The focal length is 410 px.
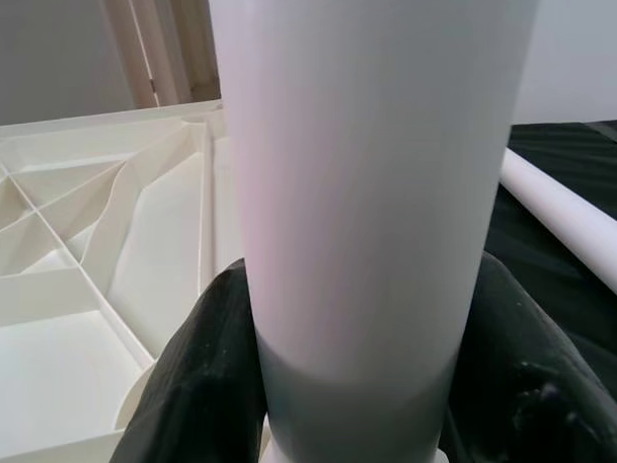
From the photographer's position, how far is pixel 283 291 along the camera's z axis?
0.183 feet

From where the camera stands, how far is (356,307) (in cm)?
5.4

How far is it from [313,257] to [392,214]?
0.038 feet

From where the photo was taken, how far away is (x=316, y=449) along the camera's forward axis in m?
0.068

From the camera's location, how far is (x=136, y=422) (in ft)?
0.188

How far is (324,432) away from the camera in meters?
0.065

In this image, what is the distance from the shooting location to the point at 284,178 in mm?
52

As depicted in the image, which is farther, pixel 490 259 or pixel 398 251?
pixel 490 259

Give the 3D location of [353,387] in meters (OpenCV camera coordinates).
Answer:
(0.006, 0.023, 0.059)

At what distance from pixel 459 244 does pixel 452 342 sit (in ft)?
0.052

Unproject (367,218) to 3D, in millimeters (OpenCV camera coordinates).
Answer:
(7, -2, 51)

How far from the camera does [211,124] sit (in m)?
0.357

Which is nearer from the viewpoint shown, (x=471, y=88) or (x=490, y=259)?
(x=471, y=88)

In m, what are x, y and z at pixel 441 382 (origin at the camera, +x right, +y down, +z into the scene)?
(0.020, 0.023, 0.062)

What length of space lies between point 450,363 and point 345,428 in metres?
0.019

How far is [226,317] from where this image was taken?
0.209ft

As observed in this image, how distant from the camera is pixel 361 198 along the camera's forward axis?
0.051 meters

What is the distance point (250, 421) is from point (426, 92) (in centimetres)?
5.4

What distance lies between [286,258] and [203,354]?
1.9 centimetres

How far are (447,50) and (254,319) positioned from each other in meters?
0.046
